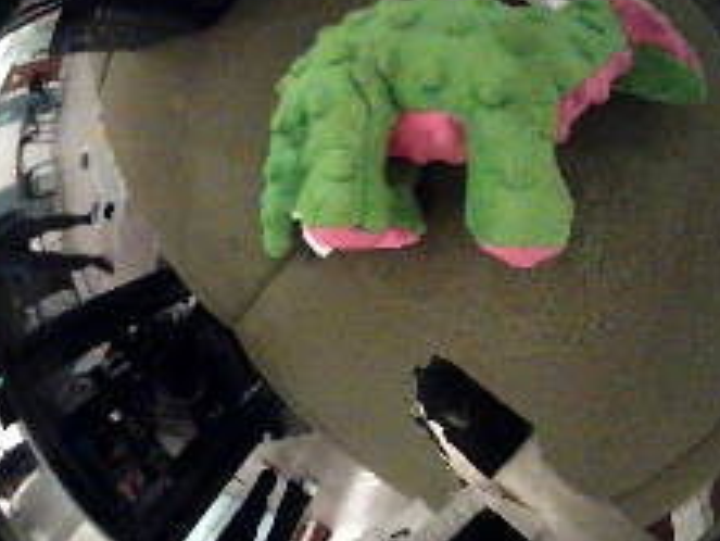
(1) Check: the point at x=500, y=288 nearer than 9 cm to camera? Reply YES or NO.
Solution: NO
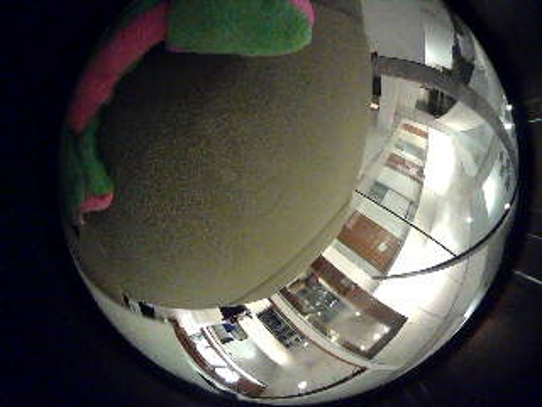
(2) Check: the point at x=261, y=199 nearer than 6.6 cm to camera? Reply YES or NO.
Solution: NO
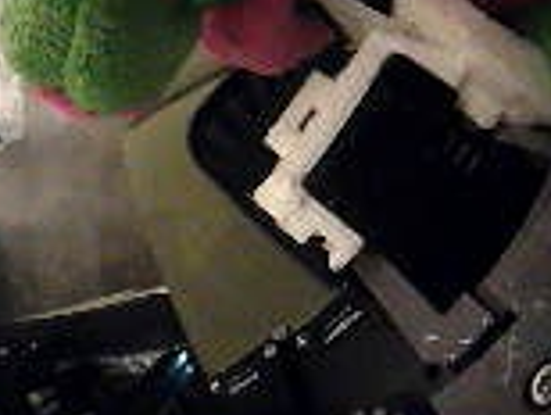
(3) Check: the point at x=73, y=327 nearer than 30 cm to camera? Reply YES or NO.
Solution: NO
